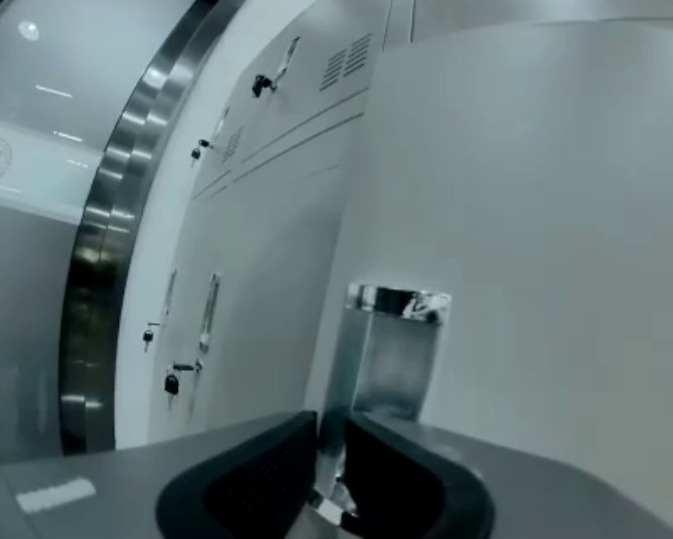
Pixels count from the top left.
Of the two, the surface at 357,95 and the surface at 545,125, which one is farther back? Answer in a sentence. Between the surface at 357,95 and the surface at 545,125, the more distant from the lens is the surface at 357,95.
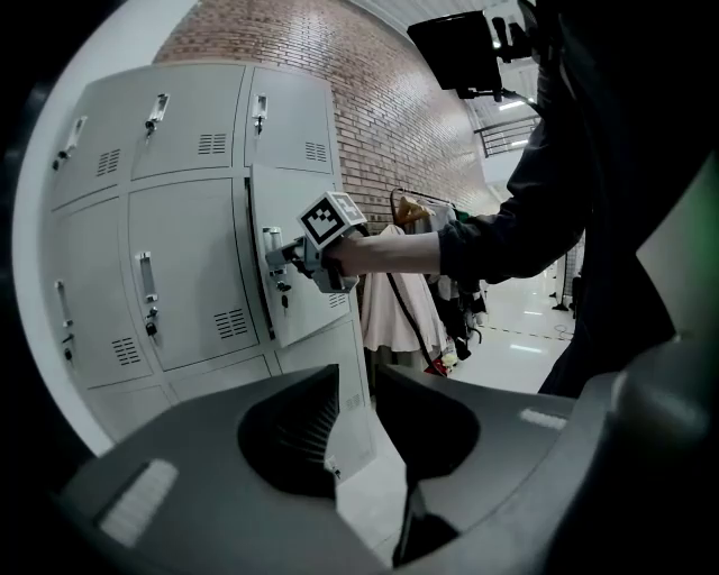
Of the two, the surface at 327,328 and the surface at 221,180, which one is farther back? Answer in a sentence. Between the surface at 327,328 and the surface at 221,180, the more distant from the lens is the surface at 327,328.
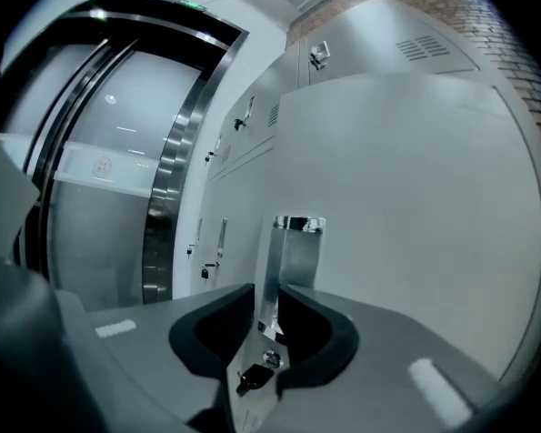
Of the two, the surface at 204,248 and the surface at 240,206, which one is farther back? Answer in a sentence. Between the surface at 204,248 and the surface at 240,206, the more distant from the lens is the surface at 204,248.
